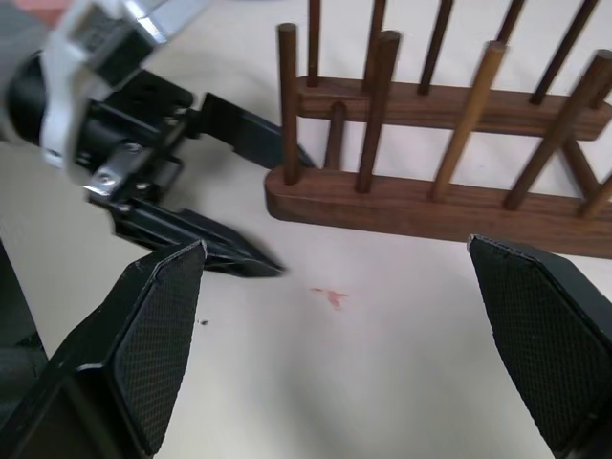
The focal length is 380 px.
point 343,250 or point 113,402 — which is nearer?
point 113,402

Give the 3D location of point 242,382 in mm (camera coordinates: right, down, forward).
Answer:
(-24, 61, 151)

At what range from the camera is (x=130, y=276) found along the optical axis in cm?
7.3

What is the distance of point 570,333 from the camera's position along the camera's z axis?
0.064 meters

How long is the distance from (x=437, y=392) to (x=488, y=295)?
0.069 m

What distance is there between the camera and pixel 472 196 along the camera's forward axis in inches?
7.62

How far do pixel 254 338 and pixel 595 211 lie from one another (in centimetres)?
17.1

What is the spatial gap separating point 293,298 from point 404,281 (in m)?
0.054

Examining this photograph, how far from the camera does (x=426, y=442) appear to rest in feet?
0.441

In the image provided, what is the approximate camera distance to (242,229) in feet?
0.644

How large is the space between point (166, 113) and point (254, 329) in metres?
0.108

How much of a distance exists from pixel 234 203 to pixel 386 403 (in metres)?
0.123

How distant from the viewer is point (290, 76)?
15.7cm

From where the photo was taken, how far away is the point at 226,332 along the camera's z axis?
163 mm

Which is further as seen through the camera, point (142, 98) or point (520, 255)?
point (142, 98)

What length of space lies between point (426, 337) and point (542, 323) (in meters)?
0.093

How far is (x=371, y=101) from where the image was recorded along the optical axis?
0.155 meters

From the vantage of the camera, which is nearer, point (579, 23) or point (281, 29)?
point (281, 29)

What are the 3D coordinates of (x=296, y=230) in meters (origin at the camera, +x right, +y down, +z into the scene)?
(-0.002, 0.001, 0.198)

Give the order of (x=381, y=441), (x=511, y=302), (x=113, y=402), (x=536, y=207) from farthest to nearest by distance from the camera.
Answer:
(x=536, y=207) > (x=381, y=441) > (x=511, y=302) > (x=113, y=402)

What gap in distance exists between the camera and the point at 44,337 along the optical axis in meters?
0.162

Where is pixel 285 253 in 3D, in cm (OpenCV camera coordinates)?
(-0.8, 1.2, 18.9)

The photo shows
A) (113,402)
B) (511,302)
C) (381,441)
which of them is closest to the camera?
(113,402)
